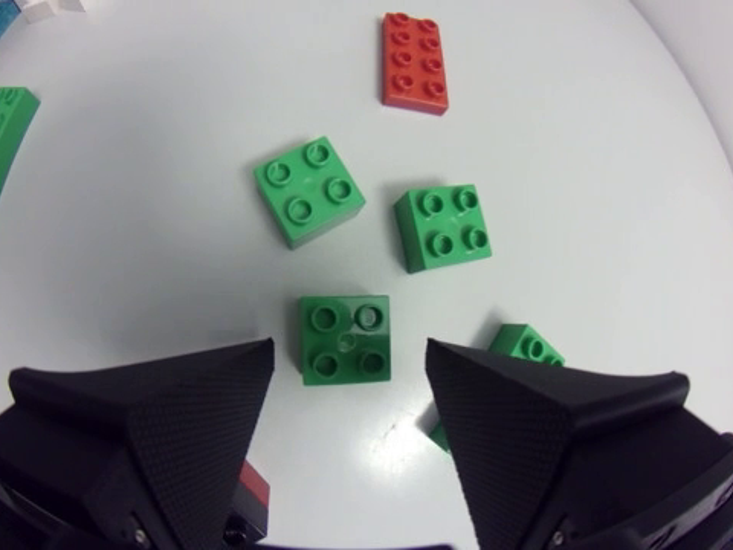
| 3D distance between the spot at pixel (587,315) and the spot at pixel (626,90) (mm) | 219 |
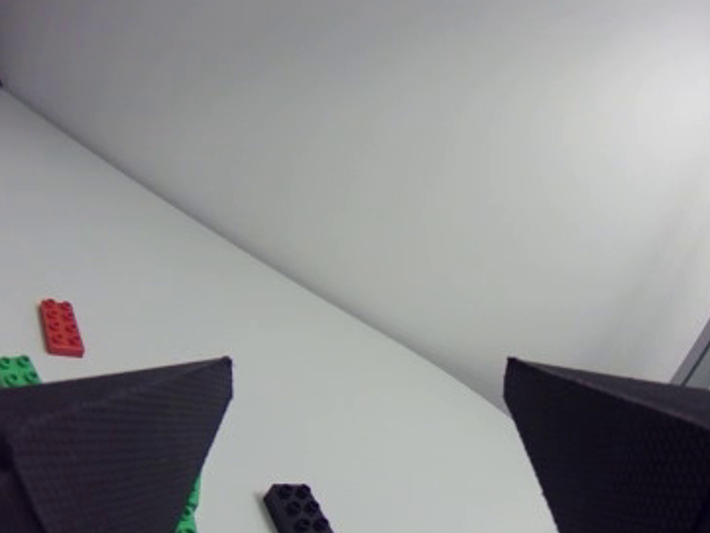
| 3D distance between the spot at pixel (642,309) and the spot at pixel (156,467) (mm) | 934 |
